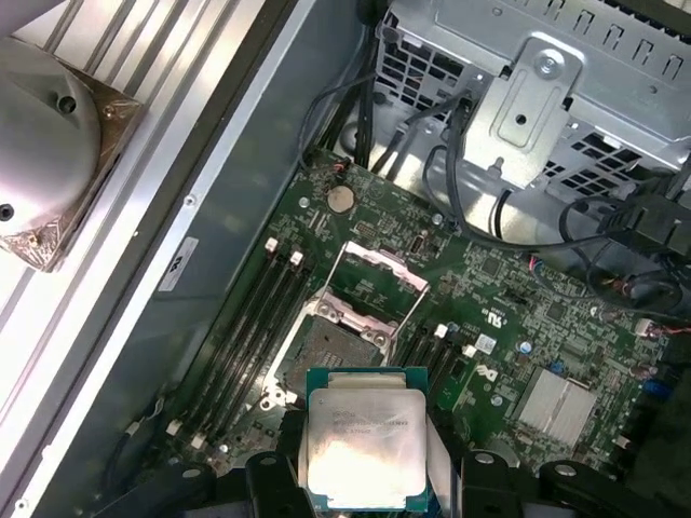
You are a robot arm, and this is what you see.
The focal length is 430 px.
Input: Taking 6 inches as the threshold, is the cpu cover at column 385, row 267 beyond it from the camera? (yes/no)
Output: yes
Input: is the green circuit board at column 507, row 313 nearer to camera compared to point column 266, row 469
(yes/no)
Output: no
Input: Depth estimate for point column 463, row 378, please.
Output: Depth: 0.285 metres.
